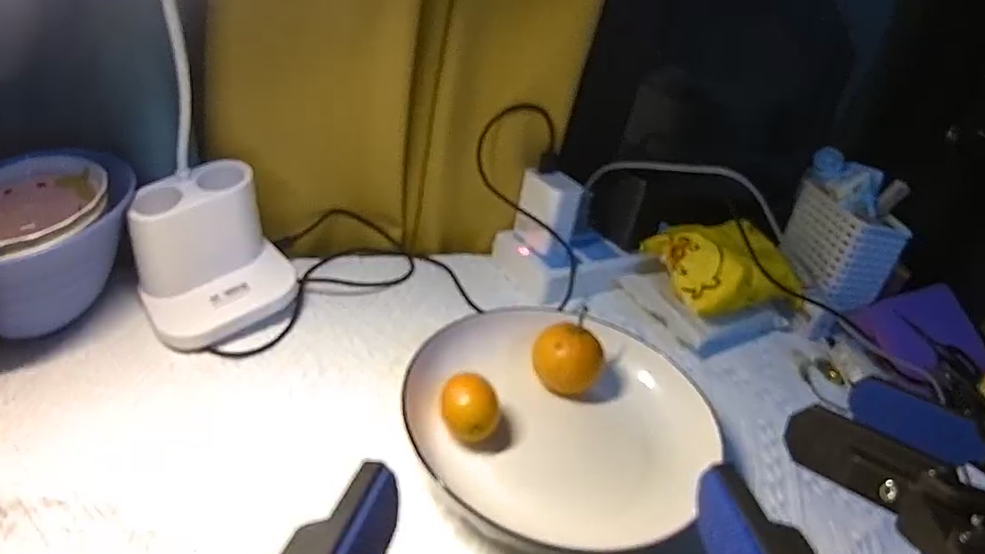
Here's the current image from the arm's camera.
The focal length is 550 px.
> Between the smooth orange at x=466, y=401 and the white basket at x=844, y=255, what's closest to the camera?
smooth orange
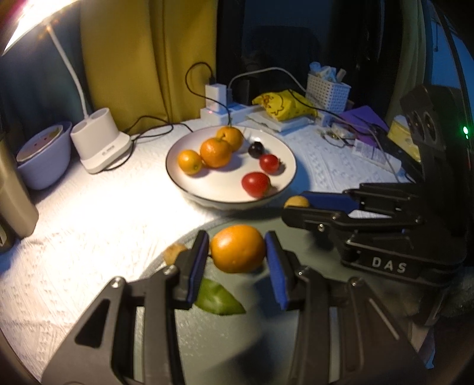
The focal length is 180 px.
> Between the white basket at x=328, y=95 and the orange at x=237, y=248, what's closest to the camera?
orange
